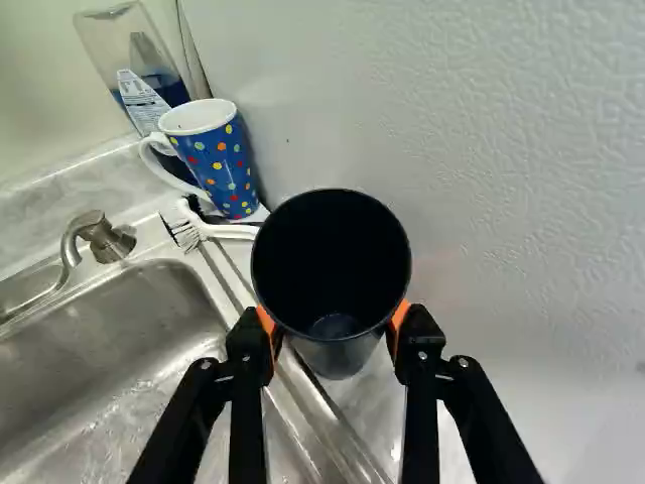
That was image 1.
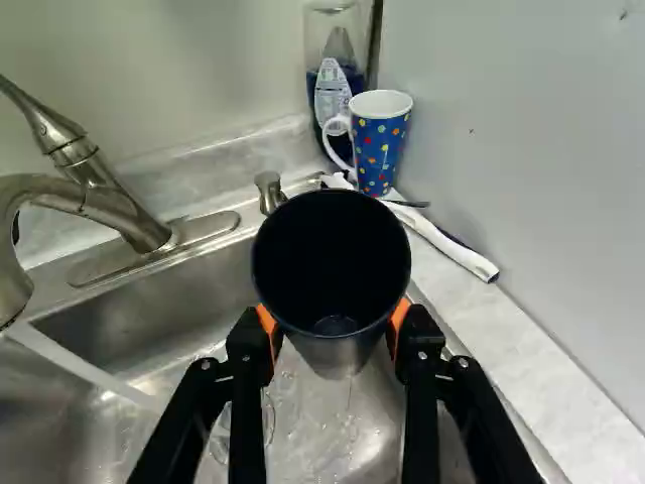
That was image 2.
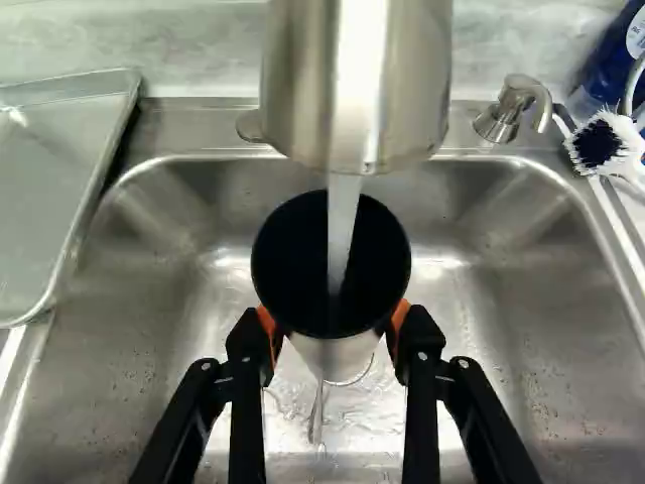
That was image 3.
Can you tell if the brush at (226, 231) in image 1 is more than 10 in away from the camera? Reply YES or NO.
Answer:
YES.
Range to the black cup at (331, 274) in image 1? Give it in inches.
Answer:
6.8
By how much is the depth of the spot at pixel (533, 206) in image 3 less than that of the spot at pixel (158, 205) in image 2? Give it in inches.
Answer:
4.6
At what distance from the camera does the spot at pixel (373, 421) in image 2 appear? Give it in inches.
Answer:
15.5
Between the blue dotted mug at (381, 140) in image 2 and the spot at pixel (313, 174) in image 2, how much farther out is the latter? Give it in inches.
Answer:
5.8
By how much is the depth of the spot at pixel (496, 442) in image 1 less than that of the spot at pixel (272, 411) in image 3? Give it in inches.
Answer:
10.6
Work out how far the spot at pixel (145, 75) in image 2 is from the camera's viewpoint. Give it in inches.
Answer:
12.4
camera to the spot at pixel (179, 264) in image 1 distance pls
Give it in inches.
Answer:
12.9
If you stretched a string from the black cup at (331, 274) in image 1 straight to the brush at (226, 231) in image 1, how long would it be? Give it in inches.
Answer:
8.4
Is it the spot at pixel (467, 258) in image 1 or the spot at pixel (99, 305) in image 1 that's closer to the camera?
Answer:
spot at pixel (467, 258) in image 1
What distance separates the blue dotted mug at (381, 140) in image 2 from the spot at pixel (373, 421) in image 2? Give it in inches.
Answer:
17.3
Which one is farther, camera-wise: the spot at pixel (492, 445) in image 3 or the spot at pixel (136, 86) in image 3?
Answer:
spot at pixel (136, 86) in image 3
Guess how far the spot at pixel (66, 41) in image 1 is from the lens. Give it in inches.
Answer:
10.5
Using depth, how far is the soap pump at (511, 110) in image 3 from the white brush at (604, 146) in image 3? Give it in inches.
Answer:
4.1
